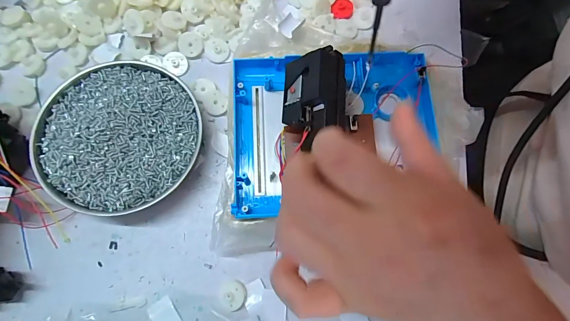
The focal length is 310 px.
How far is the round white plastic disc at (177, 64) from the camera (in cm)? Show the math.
Opposite edges: (162, 64), (188, 64)
Physical size ≈ 2.6 cm
Size in pixels = 188 - 162 = 26 px
Distance from the camera = focal length · physical size / size in pixels = 310 · 2.6 / 26 = 31.0 cm
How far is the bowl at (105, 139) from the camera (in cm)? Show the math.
Opposite edges: (29, 139), (202, 138)
Physical size ≈ 15.0 cm
Size in pixels = √((202 - 29)² + (139 - 138)²) = 173 px
Distance from the camera = focal length · physical size / size in pixels = 310 · 15.0 / 173 = 26.9 cm
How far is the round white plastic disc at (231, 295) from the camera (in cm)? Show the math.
Opposite edges: (232, 279), (232, 312)
Physical size ≈ 2.6 cm
Size in pixels = 312 - 279 = 33 px
Distance from the camera = focal length · physical size / size in pixels = 310 · 2.6 / 33 = 24.4 cm
